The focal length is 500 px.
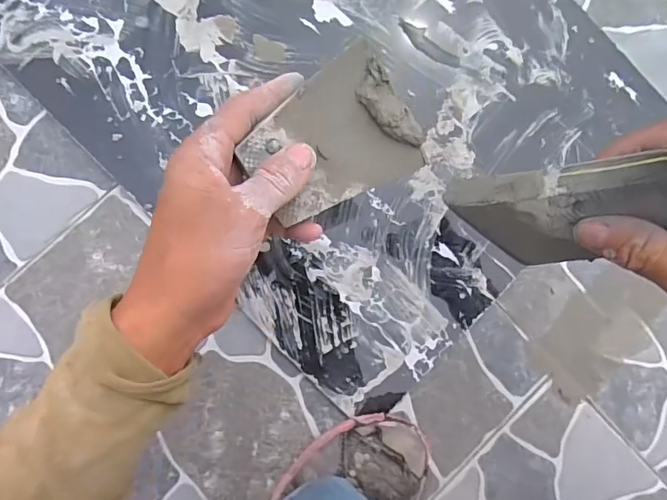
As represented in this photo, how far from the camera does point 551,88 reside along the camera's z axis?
0.469 meters

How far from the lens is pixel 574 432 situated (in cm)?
46.7

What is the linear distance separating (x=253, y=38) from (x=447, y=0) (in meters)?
0.186

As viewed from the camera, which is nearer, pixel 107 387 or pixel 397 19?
pixel 107 387

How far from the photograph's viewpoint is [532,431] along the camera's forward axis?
0.461 metres

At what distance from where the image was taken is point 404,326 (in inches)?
17.59

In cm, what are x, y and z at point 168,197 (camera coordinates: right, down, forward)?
(-8.4, -2.7, 25.3)

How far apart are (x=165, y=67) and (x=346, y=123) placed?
24.0 cm

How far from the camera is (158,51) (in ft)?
1.450

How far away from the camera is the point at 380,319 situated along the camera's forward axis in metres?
0.445

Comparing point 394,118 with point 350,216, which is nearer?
point 394,118

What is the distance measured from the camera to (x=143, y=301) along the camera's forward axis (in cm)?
24.0

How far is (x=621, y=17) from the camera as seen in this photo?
1.610 ft

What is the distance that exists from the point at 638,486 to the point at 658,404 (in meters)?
0.080

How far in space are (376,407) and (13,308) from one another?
1.079 ft

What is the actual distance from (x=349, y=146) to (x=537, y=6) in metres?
0.314

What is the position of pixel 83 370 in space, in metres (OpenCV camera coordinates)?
(-0.120, 0.058, 0.239)

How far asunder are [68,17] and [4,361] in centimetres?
30.7

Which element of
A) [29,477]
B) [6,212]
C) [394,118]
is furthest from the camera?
[6,212]

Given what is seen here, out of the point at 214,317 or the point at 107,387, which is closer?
the point at 107,387

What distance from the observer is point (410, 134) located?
0.944 ft

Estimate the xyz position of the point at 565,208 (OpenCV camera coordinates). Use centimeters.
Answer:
(11.3, -2.0, 24.1)

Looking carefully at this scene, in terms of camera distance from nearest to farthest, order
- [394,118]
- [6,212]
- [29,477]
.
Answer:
[29,477], [394,118], [6,212]
